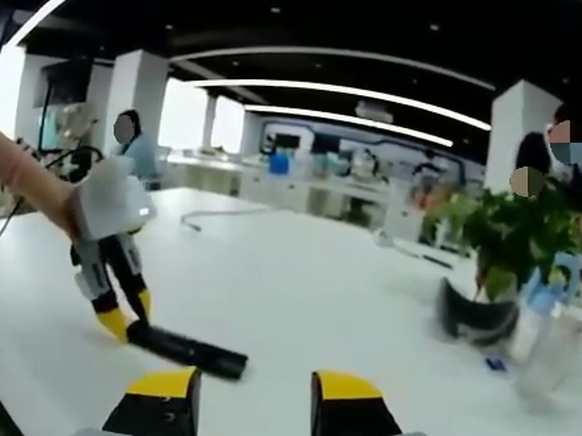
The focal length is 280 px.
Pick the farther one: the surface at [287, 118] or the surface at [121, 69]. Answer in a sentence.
Of the two, the surface at [287, 118] and the surface at [121, 69], the farther is the surface at [287, 118].
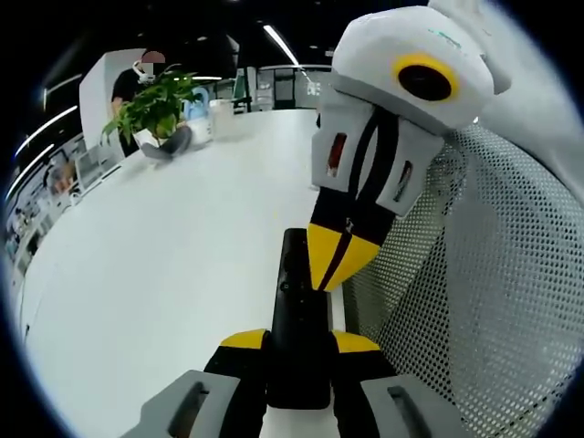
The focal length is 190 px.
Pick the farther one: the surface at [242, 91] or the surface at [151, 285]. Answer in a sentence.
Of the two, the surface at [242, 91] and the surface at [151, 285], the farther is the surface at [242, 91].
